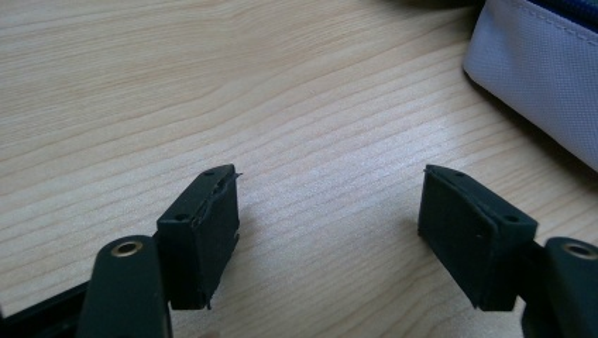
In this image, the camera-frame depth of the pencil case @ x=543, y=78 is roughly 0.113 m.
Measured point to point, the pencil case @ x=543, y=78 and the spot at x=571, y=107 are 0.015 m apart.
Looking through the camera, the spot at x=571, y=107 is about 0.107 m away.
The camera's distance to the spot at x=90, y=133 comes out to 0.125 m.
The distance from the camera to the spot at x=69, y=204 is 0.109 m.
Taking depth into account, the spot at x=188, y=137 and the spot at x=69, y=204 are 0.048 m apart.
